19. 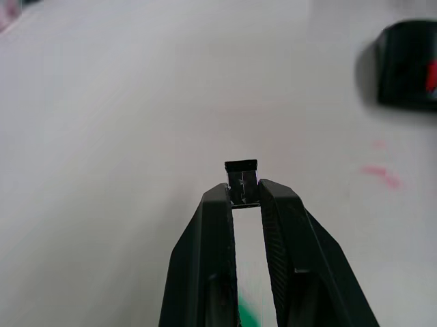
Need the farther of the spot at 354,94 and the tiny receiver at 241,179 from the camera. The spot at 354,94.
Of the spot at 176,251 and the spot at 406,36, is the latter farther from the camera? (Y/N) Y.
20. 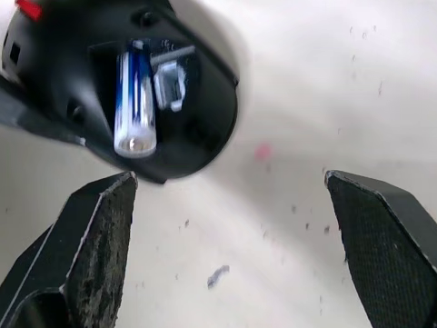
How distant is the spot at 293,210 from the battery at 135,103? Approx. 6.6 cm.
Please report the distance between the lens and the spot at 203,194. Approx. 13.6 cm.
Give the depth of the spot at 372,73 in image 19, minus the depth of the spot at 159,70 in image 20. 10.0 cm.
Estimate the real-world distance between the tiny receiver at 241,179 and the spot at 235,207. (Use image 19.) Approx. 1.2 cm.
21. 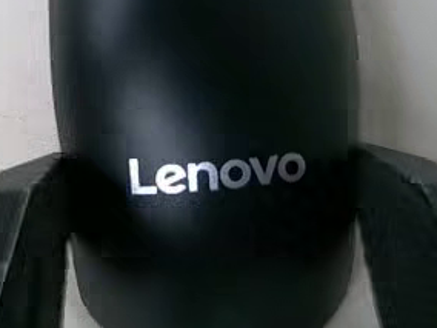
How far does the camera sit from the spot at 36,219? Approx. 7.5 cm.
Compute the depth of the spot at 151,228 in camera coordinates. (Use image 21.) Approx. 8.8 cm.
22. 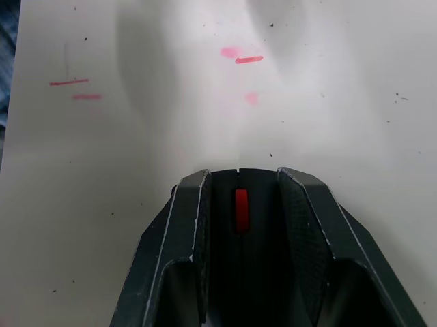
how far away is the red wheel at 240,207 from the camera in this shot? Approx. 9.0 cm.
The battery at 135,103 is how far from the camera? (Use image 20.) Approx. 11.7 cm.
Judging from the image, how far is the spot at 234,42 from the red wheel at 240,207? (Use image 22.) Approx. 8.8 cm.
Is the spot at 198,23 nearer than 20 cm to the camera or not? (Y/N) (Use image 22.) Y.
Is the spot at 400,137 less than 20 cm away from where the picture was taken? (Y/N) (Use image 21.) Y.
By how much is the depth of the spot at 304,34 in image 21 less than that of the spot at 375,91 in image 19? 11.5 cm.
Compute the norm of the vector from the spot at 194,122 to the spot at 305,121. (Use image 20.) Approx. 4.1 cm.
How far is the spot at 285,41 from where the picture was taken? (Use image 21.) Approx. 9.3 cm.
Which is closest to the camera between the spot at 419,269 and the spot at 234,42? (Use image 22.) The spot at 419,269.
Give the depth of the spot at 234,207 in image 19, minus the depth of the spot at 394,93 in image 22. -2.1 cm.
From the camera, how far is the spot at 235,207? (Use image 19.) Approx. 10.0 cm.
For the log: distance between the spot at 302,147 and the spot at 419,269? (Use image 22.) Approx. 6.4 cm.
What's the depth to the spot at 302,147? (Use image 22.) Approx. 11.6 cm.
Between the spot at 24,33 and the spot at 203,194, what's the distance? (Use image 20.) Approx. 9.4 cm.
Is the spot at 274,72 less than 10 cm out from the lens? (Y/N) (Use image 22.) N.
